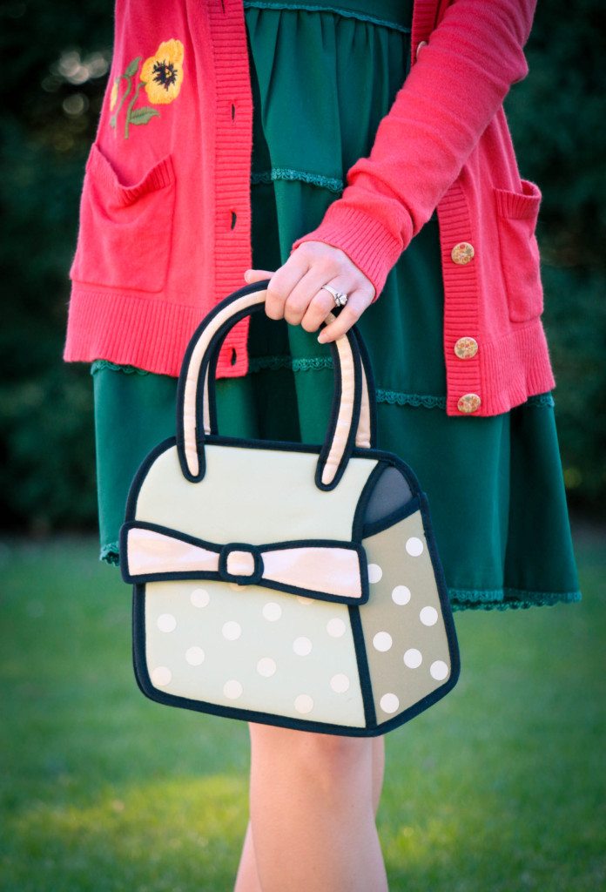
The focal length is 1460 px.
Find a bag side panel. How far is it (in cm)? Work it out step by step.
Pixel: (406, 622)
Edges: (400, 520), (411, 716)
Apparent span = sqrt((411 - 400)^2 + (716 - 520)^2) = 196 px
Actual span: about 17.3 cm
Depth = focal length * actual span / apparent span = 1460 * 17.3 / 196 = 128.9 cm
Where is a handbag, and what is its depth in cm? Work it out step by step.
Pixel: (283, 561)
Edges: (194, 333), (354, 736)
Apparent span = sqrt((354 - 194)^2 + (736 - 333)^2) = 434 px
Actual span: about 38.3 cm
Depth = focal length * actual span / apparent span = 1460 * 38.3 / 434 = 128.8 cm
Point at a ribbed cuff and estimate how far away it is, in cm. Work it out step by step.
Pixel: (358, 242)
Edges: (324, 218), (393, 265)
Apparent span = sqrt((393 - 324)^2 + (265 - 218)^2) = 83 px
Actual span: about 7.6 cm
Depth = focal length * actual span / apparent span = 1460 * 7.6 / 83 = 133.7 cm
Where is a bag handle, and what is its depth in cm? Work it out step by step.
Pixel: (344, 397)
Edges: (182, 370), (374, 415)
Apparent span = sqrt((374 - 182)^2 + (415 - 370)^2) = 197 px
Actual span: about 17.6 cm
Depth = focal length * actual span / apparent span = 1460 * 17.6 / 197 = 130.4 cm
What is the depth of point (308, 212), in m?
1.383
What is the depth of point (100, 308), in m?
1.399
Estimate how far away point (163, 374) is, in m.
1.393
